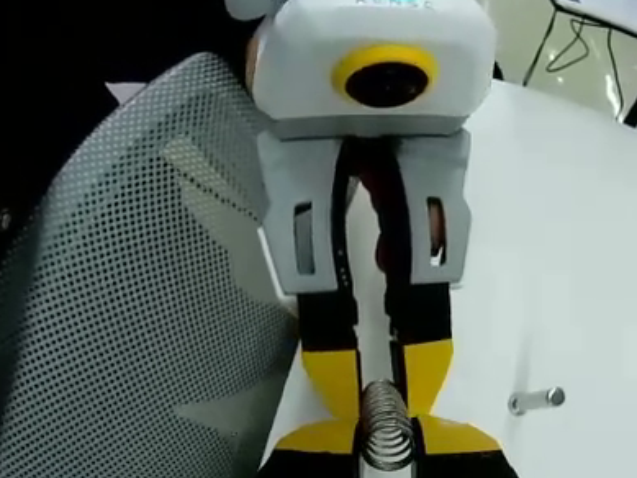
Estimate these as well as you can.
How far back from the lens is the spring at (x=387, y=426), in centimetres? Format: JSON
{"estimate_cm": 10.4}
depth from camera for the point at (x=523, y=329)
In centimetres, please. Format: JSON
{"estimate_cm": 21.6}
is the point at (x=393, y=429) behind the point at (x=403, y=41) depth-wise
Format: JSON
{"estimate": true}
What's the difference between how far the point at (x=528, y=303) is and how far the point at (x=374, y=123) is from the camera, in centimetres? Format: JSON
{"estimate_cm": 10.9}
